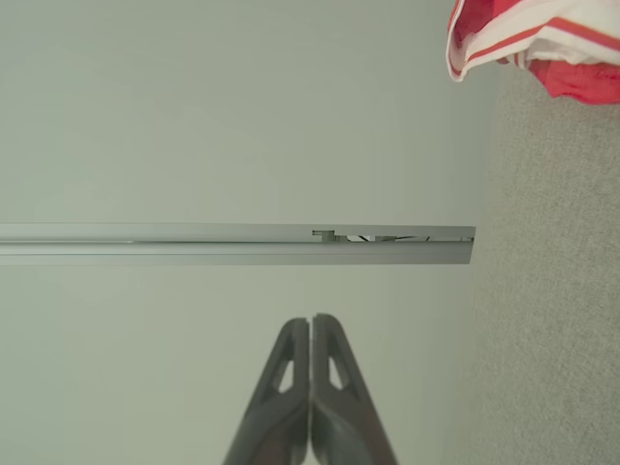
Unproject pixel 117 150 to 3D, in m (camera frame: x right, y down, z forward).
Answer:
(-0.299, -0.126, 0.716)

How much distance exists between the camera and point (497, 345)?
333 millimetres

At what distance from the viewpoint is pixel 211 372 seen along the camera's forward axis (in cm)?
85.2

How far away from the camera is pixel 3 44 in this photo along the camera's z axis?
0.668 meters

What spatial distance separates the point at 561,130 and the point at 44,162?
0.723 m

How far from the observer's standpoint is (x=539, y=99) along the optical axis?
29.7 cm

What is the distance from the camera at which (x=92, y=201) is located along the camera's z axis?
29.17 inches

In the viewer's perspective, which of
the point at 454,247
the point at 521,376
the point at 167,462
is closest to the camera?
the point at 521,376

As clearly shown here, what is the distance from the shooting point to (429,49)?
673mm

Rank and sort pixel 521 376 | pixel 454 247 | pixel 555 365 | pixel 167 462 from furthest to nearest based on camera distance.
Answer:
pixel 167 462 → pixel 454 247 → pixel 521 376 → pixel 555 365

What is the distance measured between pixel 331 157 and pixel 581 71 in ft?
1.755

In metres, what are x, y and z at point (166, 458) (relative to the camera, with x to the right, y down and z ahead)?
(-0.307, 0.476, 0.915)

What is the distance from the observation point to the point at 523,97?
0.327 meters

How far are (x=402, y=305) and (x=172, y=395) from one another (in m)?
0.479

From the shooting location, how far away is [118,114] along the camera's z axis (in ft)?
2.298

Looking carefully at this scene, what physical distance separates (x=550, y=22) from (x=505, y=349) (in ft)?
0.703

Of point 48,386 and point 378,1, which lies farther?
point 48,386

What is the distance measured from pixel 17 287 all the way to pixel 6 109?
1.014 ft

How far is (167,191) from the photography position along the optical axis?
0.737 metres

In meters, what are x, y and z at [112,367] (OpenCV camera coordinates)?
(-0.386, 0.259, 0.853)

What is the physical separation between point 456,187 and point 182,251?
0.459 metres

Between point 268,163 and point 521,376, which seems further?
point 268,163

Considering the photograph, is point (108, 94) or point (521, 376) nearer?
point (521, 376)
